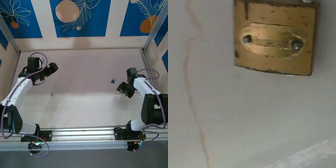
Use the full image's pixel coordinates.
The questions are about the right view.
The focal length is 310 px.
Q1. What's the depth to the brass padlock at pixel (275, 34)?
A1. The depth is 105 mm.

Q2. the depth at pixel (250, 160)?
A2. It's about 148 mm away.

Q3. Pixel (320, 100) and pixel (190, 152): which is further from the camera?
A3. My answer is pixel (190, 152).

